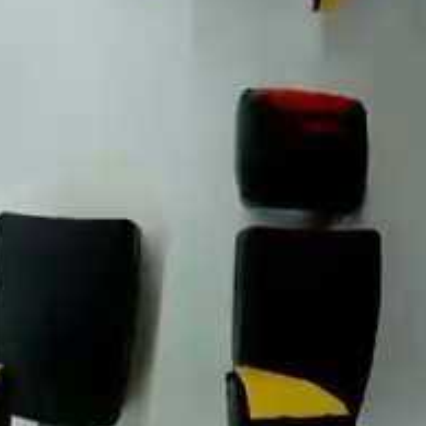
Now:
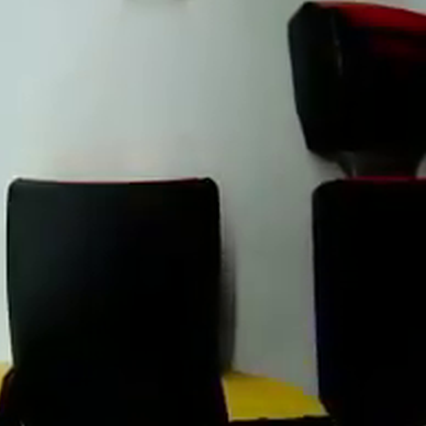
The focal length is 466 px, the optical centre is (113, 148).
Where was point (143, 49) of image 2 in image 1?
[124, 115]
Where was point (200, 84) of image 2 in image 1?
[163, 146]
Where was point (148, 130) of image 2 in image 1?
[118, 177]
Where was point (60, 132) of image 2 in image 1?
[54, 172]
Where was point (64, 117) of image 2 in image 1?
[58, 161]
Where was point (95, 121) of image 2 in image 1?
[80, 167]
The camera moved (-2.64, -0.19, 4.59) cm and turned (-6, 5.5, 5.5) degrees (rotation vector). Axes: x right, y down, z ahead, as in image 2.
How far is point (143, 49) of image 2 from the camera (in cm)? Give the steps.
Match in image 1: (124, 115)
Lens distortion: small
Corrected for the turn = (124, 115) rotated by (6, -5.5, -5.5) degrees = (73, 67)
Disparity in x = 73 − 143 = -70 px
Pixels from centre = 73 − 113 = -40 px
Depth = (focal length × move right − pixels from centre × move ahead) ÷ disparity = (466 × (-2.64) − (-40) × 4.59) ÷ (-70) = (-1230.24 − (-183.6)) ÷ (-70) = -1046.64 ÷ (-70) = 15.0 cm
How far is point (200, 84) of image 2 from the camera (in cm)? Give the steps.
Match in image 1: (163, 146)
Lens distortion: small
Corrected for the turn = (163, 146) rotated by (6, -5.5, -5.5) degrees = (116, 95)
Disparity in x = 116 − 200 = -84 px
Pixels from centre = 116 − 113 = 3 px
Depth = (focal length × move right − pixels from centre × move ahead) ÷ disparity = (466 × (-2.64) − 3 × 4.59) ÷ (-84) = (-1230.24 − 13.77) ÷ (-84) = -1244.01 ÷ (-84) = 14.8 cm
